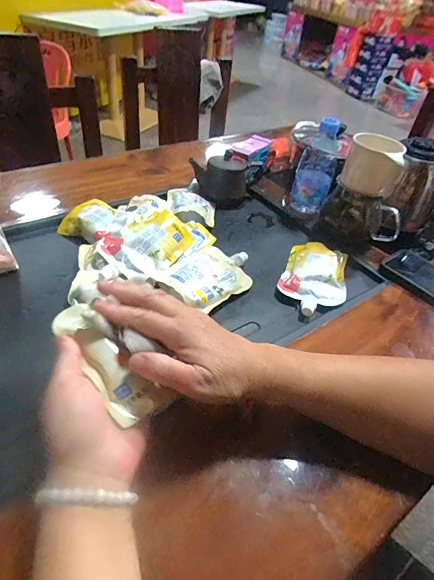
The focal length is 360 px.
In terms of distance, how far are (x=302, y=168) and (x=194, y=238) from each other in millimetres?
259

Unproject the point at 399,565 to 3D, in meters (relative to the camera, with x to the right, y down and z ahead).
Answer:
(0.137, 0.206, 0.280)

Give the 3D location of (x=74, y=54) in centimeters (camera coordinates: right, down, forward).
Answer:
(-93.2, -153.7, 224.2)

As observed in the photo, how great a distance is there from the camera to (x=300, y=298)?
498mm

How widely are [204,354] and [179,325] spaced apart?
3.2cm

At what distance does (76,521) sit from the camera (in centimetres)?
22.6

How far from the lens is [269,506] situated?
0.989 feet

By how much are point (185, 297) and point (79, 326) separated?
0.499 feet

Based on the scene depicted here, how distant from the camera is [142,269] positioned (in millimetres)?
468

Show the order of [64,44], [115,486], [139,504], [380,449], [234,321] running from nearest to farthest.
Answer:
[115,486] < [139,504] < [380,449] < [234,321] < [64,44]

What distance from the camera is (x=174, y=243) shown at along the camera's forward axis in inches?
19.84

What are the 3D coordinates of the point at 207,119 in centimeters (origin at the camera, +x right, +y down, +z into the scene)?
(-3.7, -68.6, 140.4)

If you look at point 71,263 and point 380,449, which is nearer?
point 380,449

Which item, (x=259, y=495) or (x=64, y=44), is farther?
(x=64, y=44)

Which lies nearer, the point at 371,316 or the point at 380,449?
the point at 380,449

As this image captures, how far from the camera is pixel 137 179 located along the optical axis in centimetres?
68.2

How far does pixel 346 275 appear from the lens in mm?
541

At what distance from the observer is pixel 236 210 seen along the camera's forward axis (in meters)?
0.661

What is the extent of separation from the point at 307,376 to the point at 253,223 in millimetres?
388

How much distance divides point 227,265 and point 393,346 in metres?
0.238

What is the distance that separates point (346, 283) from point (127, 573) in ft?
1.425

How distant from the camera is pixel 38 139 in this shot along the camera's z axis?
3.256ft

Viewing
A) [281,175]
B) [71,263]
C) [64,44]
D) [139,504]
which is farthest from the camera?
[64,44]
